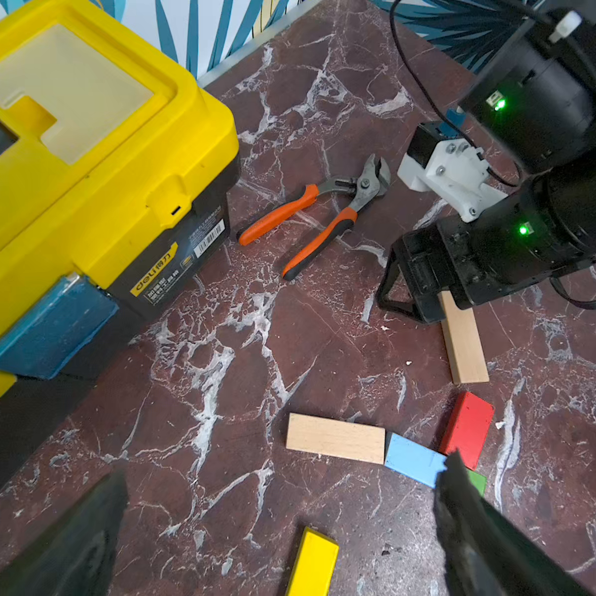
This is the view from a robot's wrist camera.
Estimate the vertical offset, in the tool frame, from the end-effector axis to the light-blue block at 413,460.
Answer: Go 174mm down.
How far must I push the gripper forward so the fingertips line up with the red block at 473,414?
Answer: 173mm from the fingertips.
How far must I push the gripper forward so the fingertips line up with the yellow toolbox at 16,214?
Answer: 119mm from the fingertips.
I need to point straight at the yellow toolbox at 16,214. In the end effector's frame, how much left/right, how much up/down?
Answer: Move 143mm to the left and 43mm up.
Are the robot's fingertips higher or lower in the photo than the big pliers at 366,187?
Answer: The robot's fingertips are lower in the photo.
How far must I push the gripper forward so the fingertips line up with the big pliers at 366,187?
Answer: 341mm from the fingertips.
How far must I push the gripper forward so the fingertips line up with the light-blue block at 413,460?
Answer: 145mm from the fingertips.
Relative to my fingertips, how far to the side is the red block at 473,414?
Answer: It comes to 185mm to the right.
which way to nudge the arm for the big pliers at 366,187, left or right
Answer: Going by the photo, right.
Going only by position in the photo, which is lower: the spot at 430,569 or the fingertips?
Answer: In the photo, the spot at 430,569 appears lower than the fingertips.
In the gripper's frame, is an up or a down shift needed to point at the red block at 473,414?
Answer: It's down in the gripper's frame.
